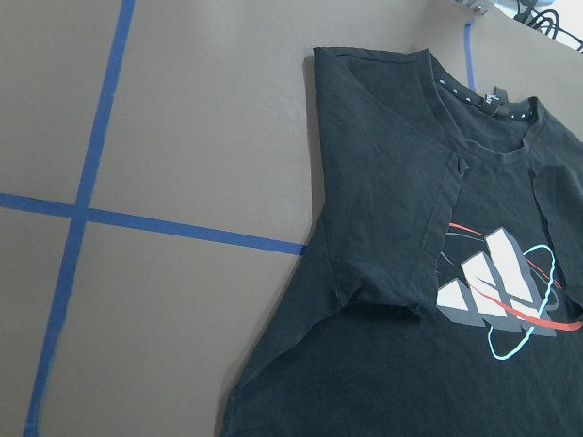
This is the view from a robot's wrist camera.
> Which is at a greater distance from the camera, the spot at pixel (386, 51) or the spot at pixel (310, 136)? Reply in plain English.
Depth comparison of the spot at pixel (386, 51) and the spot at pixel (310, 136): the farther is the spot at pixel (386, 51).
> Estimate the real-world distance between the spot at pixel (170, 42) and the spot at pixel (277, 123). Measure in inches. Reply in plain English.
Taking depth into account, the spot at pixel (170, 42) and the spot at pixel (277, 123) are 4.5 inches apart.
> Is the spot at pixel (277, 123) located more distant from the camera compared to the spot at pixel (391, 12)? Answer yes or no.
no
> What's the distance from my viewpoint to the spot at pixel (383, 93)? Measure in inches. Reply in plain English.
From where the picture was taken, the spot at pixel (383, 93) is about 18.6 inches away.
